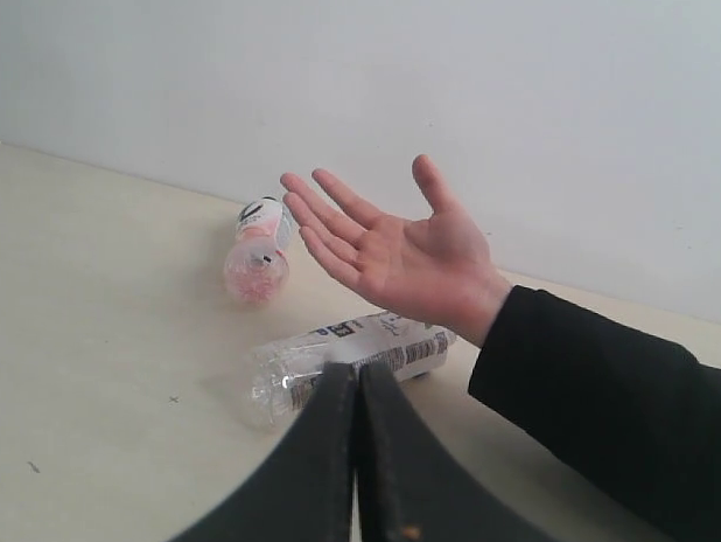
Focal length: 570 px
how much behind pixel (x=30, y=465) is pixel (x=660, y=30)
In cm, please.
roughly 14 centimeters
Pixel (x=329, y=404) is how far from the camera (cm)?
roughly 10 centimeters
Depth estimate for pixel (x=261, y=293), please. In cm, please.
roughly 58 centimeters
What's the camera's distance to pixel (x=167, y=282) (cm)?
roughly 62 centimeters
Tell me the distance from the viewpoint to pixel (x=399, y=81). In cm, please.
roughly 66 centimeters
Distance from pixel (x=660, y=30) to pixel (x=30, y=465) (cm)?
roughly 64 centimeters
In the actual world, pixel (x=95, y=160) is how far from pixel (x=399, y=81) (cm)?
roughly 53 centimeters
